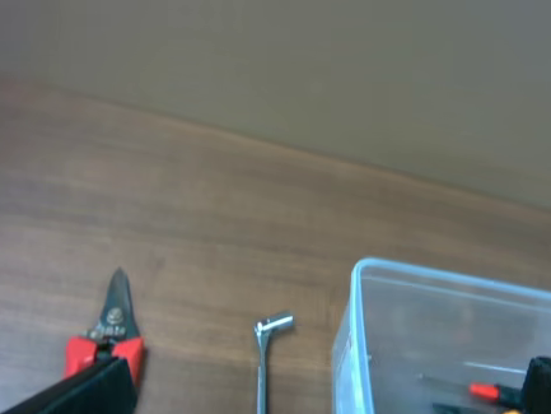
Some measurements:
**Question:** Checking alignment with the pliers located at (111, 339): does the arm go left or right?
**Answer:** Left

**Question:** How far in front of the end effector tip, along its axis, is the pliers located at (111, 339)? I need it in millimetres.
**Answer:** 164 mm

**Question:** Is the metal socket wrench located at (278, 322) inside 400 mm of the manipulator's finger tips? Yes or no?
**Answer:** Yes

